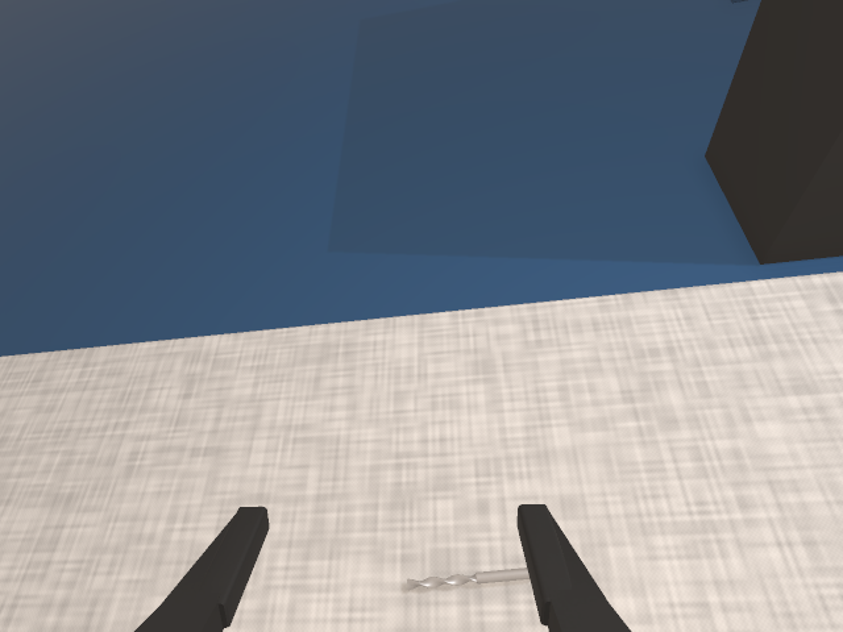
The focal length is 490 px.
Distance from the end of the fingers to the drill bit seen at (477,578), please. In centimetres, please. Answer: The gap is 11.3 cm.
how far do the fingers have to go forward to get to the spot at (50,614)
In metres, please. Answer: Roughly 0.076 m ahead of the tips.
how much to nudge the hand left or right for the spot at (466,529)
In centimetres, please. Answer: Close to 3.0 cm right.
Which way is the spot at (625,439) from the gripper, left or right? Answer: Right for the spot at (625,439).
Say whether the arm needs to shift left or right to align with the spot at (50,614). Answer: Left, I think.
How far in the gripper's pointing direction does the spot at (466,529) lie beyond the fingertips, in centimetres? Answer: About 8.1 cm along the axis.
